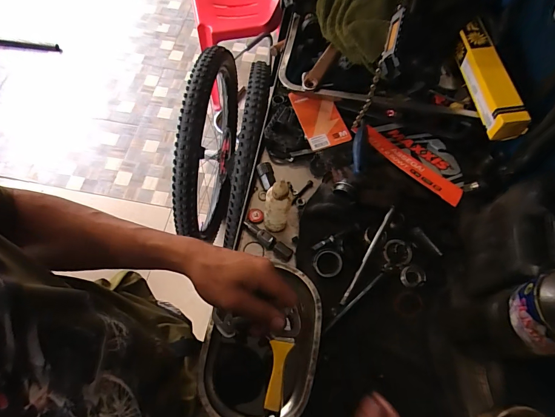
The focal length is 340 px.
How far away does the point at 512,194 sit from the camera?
44.7 centimetres

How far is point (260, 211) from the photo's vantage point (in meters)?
0.586

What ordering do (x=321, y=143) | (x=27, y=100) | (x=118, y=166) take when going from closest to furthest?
(x=321, y=143), (x=118, y=166), (x=27, y=100)

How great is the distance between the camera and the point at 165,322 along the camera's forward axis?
0.510m

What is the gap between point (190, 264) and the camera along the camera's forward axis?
0.362 metres

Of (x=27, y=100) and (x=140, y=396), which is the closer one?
(x=140, y=396)

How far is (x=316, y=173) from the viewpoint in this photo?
2.029ft

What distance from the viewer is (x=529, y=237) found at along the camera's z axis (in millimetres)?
406

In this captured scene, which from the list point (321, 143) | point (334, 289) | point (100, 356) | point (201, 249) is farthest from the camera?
point (321, 143)

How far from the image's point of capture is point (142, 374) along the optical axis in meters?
0.345

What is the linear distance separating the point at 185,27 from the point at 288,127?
1702mm

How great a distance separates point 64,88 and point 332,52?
1.782 metres

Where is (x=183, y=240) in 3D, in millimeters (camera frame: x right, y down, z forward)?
(-103, 35, 379)

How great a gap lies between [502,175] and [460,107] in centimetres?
12.9

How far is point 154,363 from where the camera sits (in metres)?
0.373

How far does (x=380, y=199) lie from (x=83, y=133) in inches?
62.51

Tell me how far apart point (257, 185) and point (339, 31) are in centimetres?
29.3

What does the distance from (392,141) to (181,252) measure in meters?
0.420

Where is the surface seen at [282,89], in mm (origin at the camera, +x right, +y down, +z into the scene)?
(10, -248, 712)

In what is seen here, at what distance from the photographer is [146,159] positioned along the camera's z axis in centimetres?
163.8

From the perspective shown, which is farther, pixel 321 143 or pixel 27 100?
pixel 27 100

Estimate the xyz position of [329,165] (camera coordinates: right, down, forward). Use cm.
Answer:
(9.2, -7.6, 60.4)

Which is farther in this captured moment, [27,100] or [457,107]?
[27,100]
